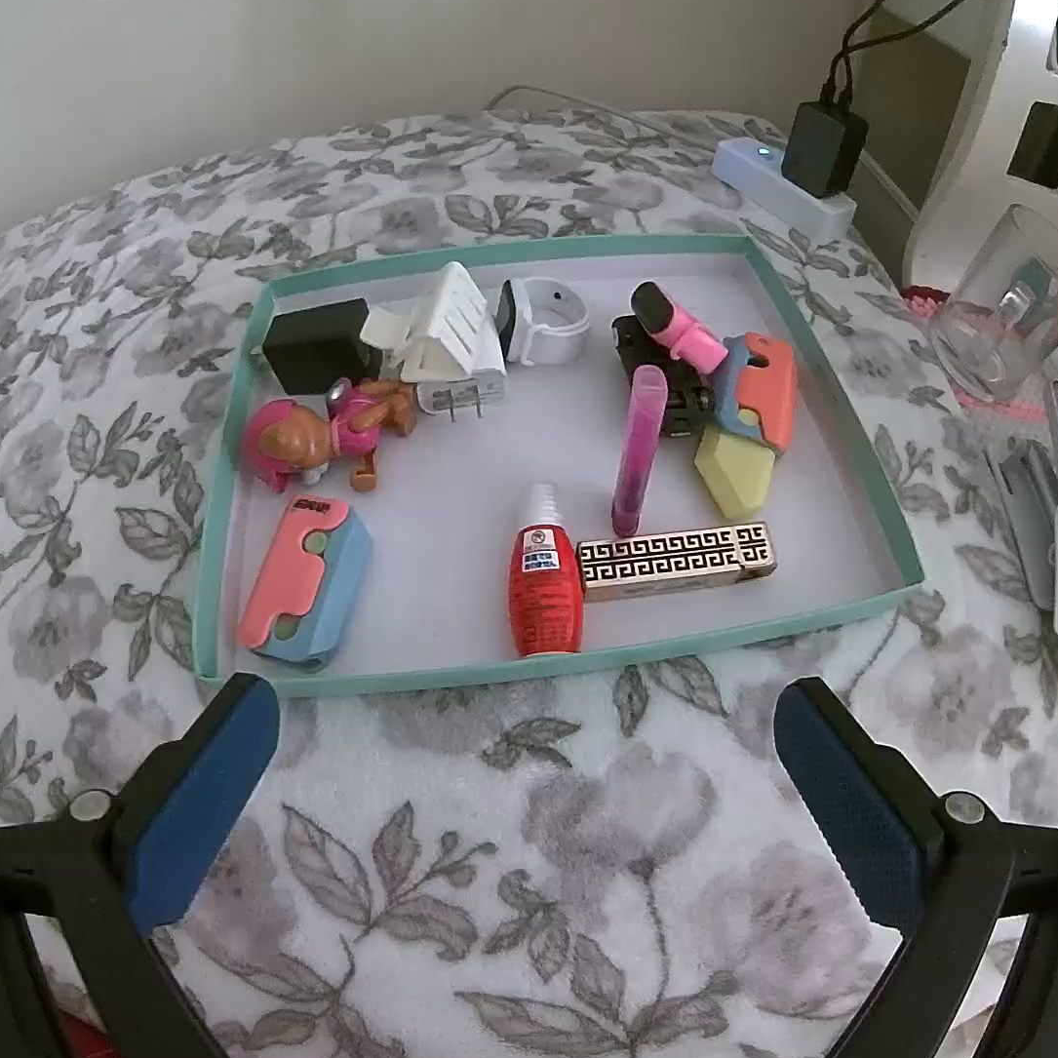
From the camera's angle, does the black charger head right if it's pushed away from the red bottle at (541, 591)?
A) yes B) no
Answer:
B
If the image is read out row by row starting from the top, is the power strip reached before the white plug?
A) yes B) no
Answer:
A
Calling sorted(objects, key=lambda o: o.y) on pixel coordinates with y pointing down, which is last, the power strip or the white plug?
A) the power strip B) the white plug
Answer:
B
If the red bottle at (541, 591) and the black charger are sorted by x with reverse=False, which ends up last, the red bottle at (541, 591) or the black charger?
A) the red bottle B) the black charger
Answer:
A
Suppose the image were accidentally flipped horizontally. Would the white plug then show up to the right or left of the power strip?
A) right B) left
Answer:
A
